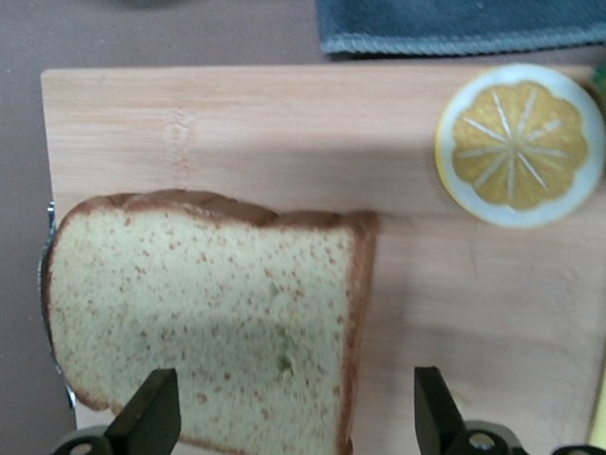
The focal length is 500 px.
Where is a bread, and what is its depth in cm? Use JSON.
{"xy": [230, 292], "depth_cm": 20.7}
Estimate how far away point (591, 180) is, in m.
0.18
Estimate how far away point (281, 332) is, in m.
0.20
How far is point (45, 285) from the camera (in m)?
0.23
